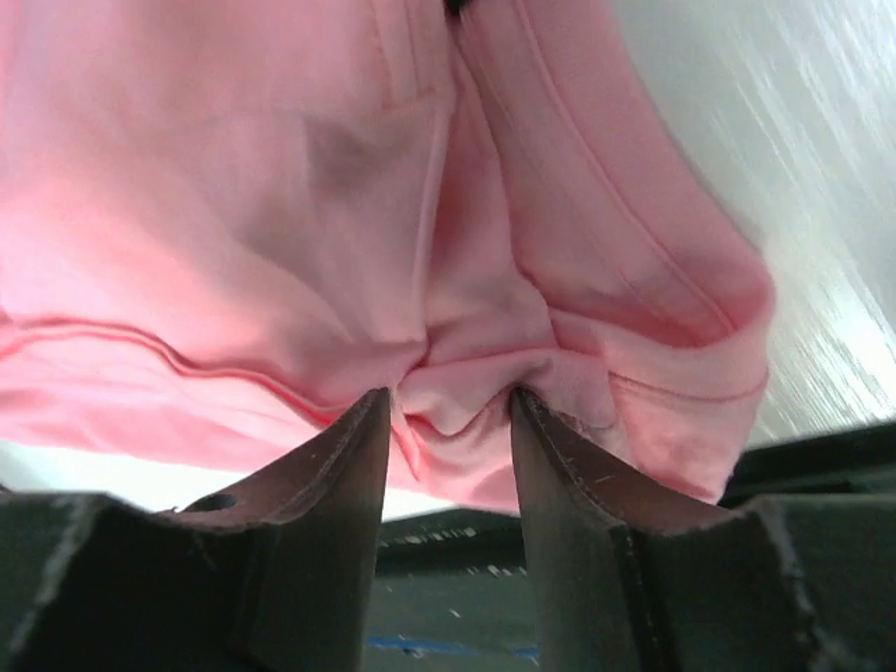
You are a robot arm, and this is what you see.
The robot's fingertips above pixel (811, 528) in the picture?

Yes

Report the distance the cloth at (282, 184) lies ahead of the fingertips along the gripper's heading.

~3cm

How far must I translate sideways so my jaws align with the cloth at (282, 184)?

Left 4cm

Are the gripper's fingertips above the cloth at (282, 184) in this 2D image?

No

